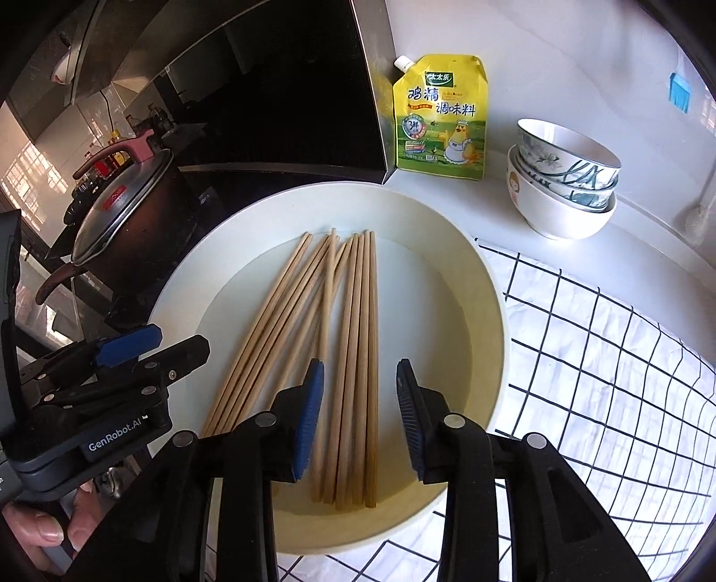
1. distance from camera to the yellow seasoning pouch at (x=441, y=117) in cm? Tell me briefly.
Its depth is about 28.1 cm.
2. How far does the wide white round dish at (x=188, y=278) lie from the point of view of this shot in cm? Tell me briefly.
23.4 cm.
3. For this image, determine the depth of point (x=421, y=495). (Unit: cm) Tell me briefly.
About 12.0 cm.
4. Could you work out the distance between the wide white round dish at (x=188, y=278) and point (x=556, y=457) in cm? Tell me briefly.
Straight line: 29.7 cm.
5. Point (x=284, y=515) and point (x=226, y=191): which is further from the camera? Tell me briefly.
Point (x=226, y=191), by depth.
6. Compute the depth of point (x=556, y=457) in camera coordinates. (Unit: cm) Tell me briefly.
Around 5.4 cm.
7. Estimate the true distance between point (x=226, y=191) and the yellow seasoning pouch at (x=441, y=117). (Unit: cm) Tell me briefly.
38.8 cm or so.
8. Estimate the distance from the camera to point (x=259, y=228). (Unit: cm) Tell me briefly.
It's roughly 26.3 cm from the lens.
